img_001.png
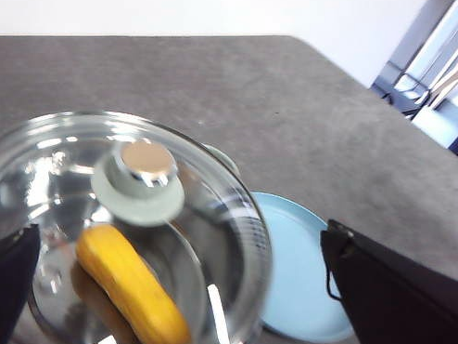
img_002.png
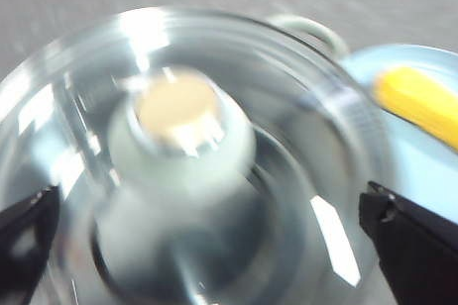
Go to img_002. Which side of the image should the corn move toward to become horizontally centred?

left

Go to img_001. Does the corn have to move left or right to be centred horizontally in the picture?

right

